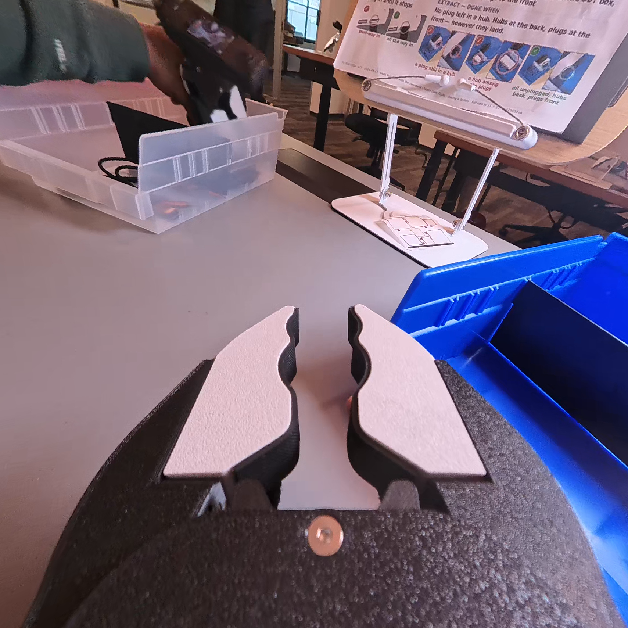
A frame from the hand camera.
Say which is nearer to the lens: the spot at pixel (316, 435) or the spot at pixel (380, 131).
a: the spot at pixel (316, 435)
b: the spot at pixel (380, 131)
a: the spot at pixel (316, 435)
Checking: how far is the spot at pixel (592, 515) from the spot at pixel (581, 193)?
a: 747.5 cm
b: 441.6 cm
c: 154.1 cm
d: 260.9 cm
c: 154.1 cm
Give the depth of the spot at pixel (592, 515) relative to the camera.
a: 64.4 cm
b: 18.0 cm
c: 121.5 cm
d: 34.1 cm
b: 18.0 cm
The spot at pixel (33, 180) and the spot at pixel (64, 17): which of them is farther from the lens?
a: the spot at pixel (33, 180)
b: the spot at pixel (64, 17)
a: the spot at pixel (33, 180)
